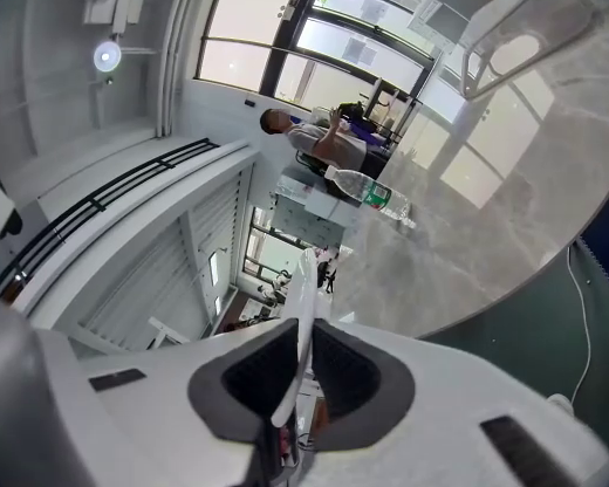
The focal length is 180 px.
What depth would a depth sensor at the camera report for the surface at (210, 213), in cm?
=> 331 cm.
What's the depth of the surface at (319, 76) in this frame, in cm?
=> 245 cm.
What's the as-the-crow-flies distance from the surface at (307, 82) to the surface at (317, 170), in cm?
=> 172 cm.
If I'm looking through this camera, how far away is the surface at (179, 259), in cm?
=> 285 cm.
